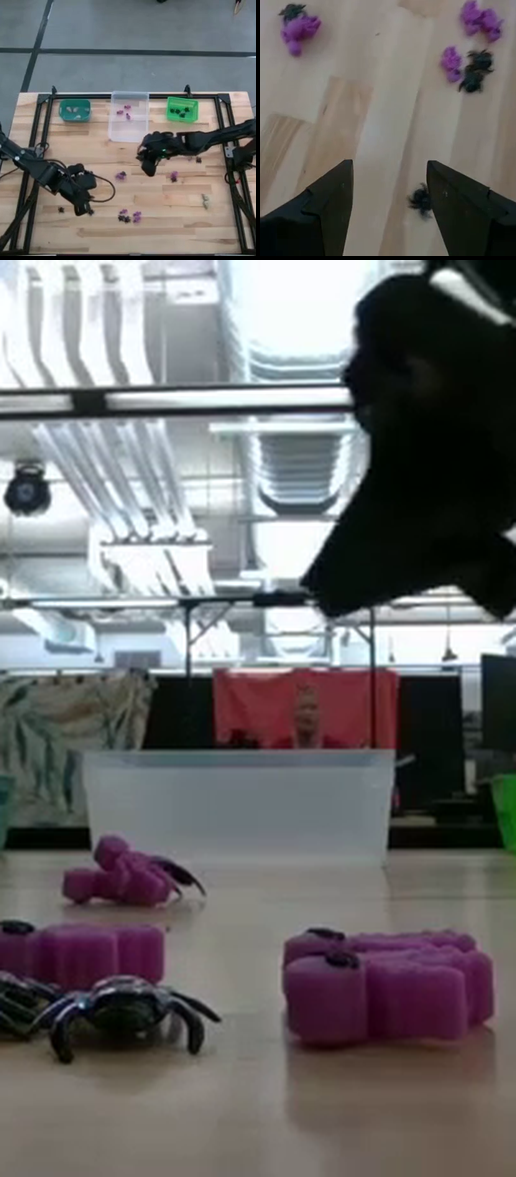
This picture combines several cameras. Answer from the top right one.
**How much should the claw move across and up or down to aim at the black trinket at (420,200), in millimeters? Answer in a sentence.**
Pointing the fingers straight at the black trinket at (420,200) calls for a shift of 37 mm to the right and 81 mm down.

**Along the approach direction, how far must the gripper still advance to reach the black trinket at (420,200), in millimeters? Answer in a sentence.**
Projected onto the approach axis, the distance from the fingertips to the black trinket at (420,200) comes to 84 mm.

